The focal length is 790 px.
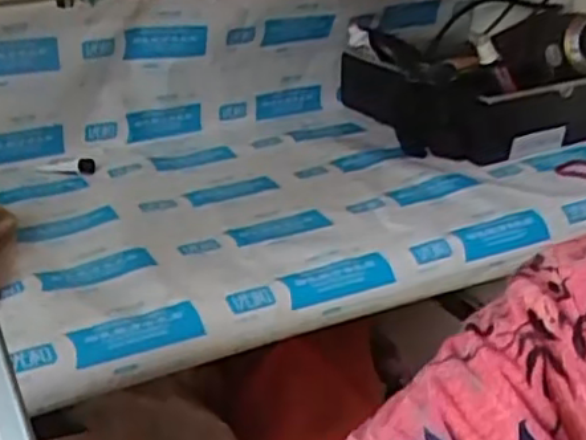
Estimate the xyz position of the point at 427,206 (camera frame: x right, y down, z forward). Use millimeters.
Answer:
(132, -14, 805)

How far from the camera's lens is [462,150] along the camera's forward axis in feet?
2.915

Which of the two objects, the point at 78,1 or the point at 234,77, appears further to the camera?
the point at 234,77

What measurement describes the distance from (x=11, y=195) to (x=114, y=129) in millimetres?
175

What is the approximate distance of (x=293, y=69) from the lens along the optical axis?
104.4cm

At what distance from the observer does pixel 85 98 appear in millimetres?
902

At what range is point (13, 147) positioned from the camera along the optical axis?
892 mm

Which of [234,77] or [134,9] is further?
[234,77]

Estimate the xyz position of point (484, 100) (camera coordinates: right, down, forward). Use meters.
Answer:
(0.203, -0.128, 0.875)

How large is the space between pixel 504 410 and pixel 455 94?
2.021 ft

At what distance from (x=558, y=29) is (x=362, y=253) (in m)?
0.413

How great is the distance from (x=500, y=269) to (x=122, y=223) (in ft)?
1.162

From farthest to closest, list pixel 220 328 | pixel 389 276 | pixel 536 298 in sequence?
1. pixel 389 276
2. pixel 220 328
3. pixel 536 298

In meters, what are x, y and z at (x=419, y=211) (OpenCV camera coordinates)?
(0.123, -0.009, 0.794)

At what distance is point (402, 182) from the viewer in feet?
2.792

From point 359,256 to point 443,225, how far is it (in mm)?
106

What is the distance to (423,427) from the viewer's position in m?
0.281

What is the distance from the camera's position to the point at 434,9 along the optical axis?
1121 millimetres

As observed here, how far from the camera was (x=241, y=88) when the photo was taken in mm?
1023

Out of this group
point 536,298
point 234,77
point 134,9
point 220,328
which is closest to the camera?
point 536,298

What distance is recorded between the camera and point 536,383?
0.282m

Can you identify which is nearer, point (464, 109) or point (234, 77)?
point (464, 109)

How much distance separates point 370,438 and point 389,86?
781 mm
